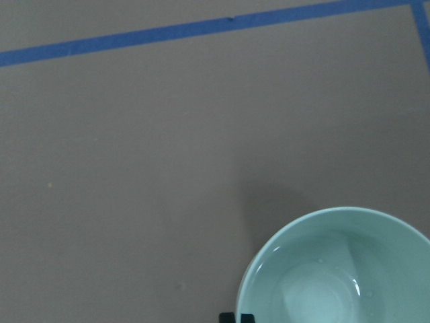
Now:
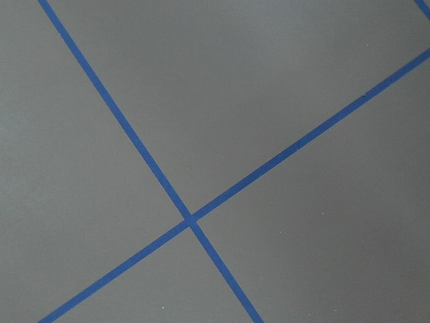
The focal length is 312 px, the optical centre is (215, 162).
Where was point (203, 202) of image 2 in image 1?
out of view
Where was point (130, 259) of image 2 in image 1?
out of view
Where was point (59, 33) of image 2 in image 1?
out of view
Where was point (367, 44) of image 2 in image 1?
out of view
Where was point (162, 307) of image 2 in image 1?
out of view
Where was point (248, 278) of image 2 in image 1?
out of view
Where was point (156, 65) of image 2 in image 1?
out of view
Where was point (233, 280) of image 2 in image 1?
out of view
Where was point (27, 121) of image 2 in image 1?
out of view
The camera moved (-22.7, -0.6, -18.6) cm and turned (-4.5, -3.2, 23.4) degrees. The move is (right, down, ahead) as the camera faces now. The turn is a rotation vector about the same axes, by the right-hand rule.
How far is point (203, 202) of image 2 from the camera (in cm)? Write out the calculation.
In image 1: out of view, so can't triangulate
Depth ~ 38.8 cm
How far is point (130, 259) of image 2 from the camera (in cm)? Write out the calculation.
In image 1: out of view, so can't triangulate
Depth ~ 38.5 cm
